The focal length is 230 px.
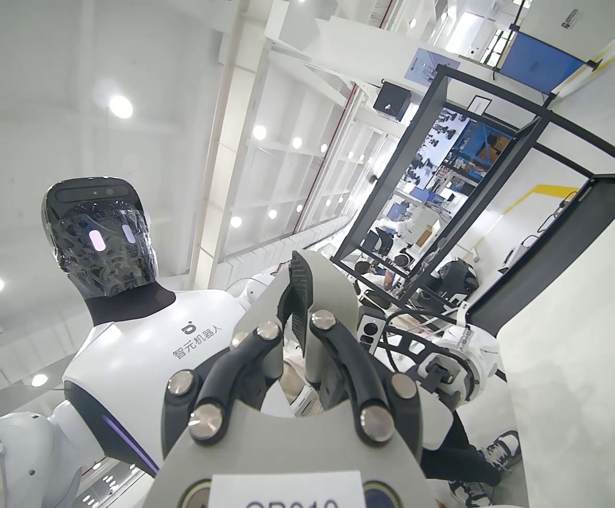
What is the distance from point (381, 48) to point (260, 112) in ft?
5.291

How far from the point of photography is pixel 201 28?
2.362 meters

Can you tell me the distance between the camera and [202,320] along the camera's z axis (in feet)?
1.156

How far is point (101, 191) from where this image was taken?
1.230ft

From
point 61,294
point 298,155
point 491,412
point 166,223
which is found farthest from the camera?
point 298,155

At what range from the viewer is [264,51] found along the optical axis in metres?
2.437

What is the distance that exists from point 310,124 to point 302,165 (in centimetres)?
72.3

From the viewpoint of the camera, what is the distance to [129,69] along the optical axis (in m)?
2.146

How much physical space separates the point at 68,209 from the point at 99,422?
1.005 feet

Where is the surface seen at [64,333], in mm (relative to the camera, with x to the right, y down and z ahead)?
(-2935, 1084, 2663)

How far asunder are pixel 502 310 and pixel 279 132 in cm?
359.7

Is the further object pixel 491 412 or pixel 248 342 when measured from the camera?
pixel 491 412

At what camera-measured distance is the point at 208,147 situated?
10.420ft

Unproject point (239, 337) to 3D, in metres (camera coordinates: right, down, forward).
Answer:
(-0.022, 0.033, 0.083)

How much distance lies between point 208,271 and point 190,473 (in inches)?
153.64

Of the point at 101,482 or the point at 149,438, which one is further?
the point at 101,482

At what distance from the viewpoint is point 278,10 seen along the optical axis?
209.4cm

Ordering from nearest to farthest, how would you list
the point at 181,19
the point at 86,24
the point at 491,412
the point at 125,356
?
the point at 125,356 → the point at 491,412 → the point at 86,24 → the point at 181,19

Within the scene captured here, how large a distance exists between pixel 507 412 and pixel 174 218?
3.866 m

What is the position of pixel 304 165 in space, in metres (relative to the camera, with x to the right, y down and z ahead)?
(0.034, -1.522, 4.437)

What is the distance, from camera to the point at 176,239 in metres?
3.584

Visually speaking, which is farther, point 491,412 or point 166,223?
point 166,223

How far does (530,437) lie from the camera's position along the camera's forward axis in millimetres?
262
